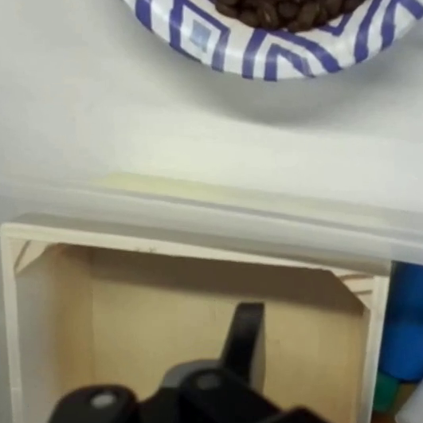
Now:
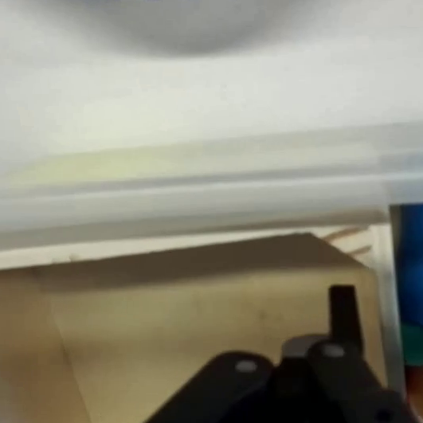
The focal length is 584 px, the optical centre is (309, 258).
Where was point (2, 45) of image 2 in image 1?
[113, 80]
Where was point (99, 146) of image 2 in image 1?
[164, 174]
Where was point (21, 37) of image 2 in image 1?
[129, 78]
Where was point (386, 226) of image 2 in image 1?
[386, 279]
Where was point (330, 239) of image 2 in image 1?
[344, 279]
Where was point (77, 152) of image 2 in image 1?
[145, 174]
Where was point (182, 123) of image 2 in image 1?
[236, 171]
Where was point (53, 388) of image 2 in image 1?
[79, 358]
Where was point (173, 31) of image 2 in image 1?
[248, 101]
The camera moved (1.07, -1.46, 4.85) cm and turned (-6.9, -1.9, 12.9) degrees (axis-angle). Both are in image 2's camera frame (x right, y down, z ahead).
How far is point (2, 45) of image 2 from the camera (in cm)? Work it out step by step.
In image 1: (113, 80)
Lens distortion: small
Corrected for the turn = (113, 80) rotated by (6.9, 1.9, -12.9) degrees = (83, 52)
Parallax in x = 83 − 2 = 81 px
Pixels from centre = 83 − 309 = -226 px
Depth = (focal length × move right − pixels from centre × move ahead) / parallax = (584 × 1.07 − (-226) × 4.85) / 81 = (624.88 − (-1096.1)) / 81 = 1720.98 / 81 = 21.2 cm
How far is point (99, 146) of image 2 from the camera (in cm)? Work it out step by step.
In image 1: (164, 174)
Lens distortion: small
Corrected for the turn = (164, 174) rotated by (6.9, 1.9, -12.9) degrees = (158, 135)
Parallax in x = 158 − 99 = 59 px
Pixels from centre = 158 − 309 = -151 px
Depth = (focal length × move right − pixels from centre × move ahead) / parallax = (584 × 1.07 − (-151) × 4.85) / 59 = (624.88 − (-732.35)) / 59 = 1357.23 / 59 = 23.0 cm
